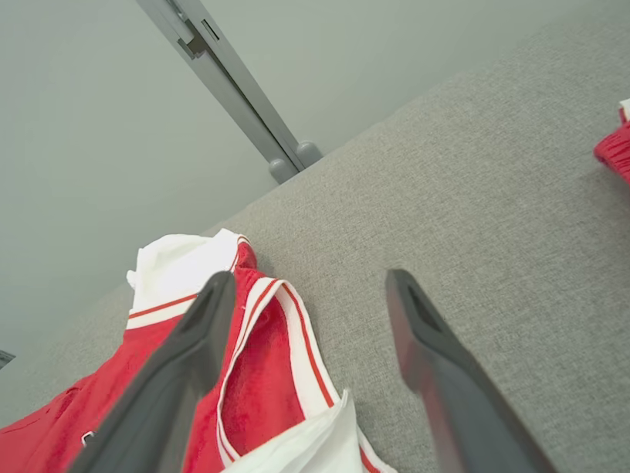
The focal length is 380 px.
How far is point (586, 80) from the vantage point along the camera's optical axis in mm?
281

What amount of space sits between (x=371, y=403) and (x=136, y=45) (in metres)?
0.65

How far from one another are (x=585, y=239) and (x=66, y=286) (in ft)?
3.37

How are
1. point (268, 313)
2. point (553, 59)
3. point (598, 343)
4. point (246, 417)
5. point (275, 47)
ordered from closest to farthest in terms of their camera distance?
point (598, 343)
point (246, 417)
point (268, 313)
point (553, 59)
point (275, 47)

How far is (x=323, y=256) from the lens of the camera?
29.4 cm

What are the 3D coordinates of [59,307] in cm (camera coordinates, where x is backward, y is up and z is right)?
(-93.0, -18.4, -65.7)

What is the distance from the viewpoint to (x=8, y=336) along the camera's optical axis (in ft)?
3.20

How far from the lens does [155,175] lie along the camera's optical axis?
0.75 metres

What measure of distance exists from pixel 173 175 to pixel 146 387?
0.75 metres

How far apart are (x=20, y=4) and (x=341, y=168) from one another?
0.57 meters

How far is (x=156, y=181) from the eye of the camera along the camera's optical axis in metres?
0.76

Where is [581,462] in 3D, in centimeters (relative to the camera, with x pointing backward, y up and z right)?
(-14.8, -8.9, 10.5)

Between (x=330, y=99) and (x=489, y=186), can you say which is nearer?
(x=489, y=186)

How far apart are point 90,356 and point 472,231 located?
1.296 feet

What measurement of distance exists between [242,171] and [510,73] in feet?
1.77

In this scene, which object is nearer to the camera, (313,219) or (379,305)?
(379,305)

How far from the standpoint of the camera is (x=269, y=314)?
0.27m

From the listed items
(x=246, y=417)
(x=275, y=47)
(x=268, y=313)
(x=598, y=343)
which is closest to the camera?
(x=598, y=343)

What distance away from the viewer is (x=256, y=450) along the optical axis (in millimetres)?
191

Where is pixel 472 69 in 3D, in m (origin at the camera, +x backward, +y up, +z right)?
(-0.382, 0.163, 0.153)

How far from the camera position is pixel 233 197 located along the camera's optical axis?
2.641 feet

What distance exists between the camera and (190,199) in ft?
2.60

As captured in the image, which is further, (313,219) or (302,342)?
(313,219)
